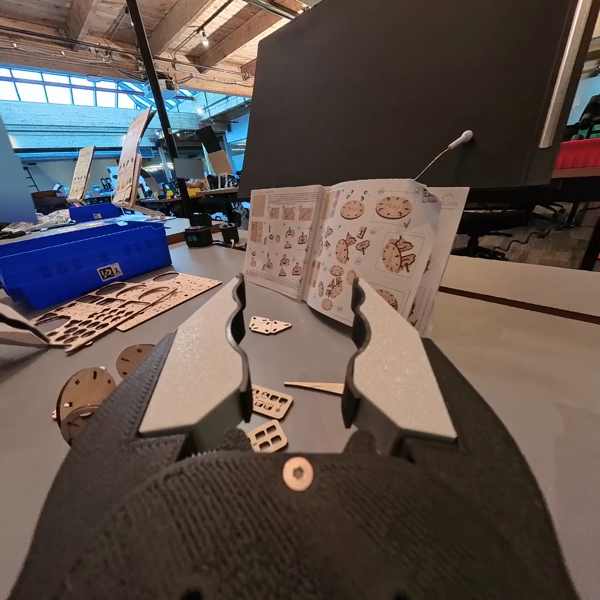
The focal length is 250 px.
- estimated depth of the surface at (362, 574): 38 mm
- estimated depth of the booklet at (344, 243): 313 mm
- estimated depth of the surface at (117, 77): 4749 mm
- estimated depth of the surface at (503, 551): 41 mm
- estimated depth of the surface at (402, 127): 316 mm
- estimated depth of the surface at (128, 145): 1227 mm
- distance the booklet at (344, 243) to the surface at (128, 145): 1447 mm
